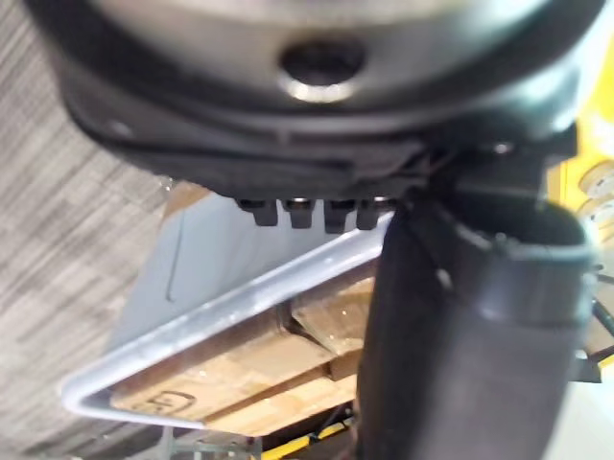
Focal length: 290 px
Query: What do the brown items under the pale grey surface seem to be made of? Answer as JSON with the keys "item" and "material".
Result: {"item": "brown items under the pale grey surface", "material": "cardboard"}
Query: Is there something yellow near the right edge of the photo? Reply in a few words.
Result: Yes, there is.
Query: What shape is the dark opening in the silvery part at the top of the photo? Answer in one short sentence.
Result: The opening is round, looking like an oval from this angle.
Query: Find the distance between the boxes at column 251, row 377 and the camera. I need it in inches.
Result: About 14.0 inches
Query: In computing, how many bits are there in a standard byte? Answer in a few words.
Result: Eight bits.
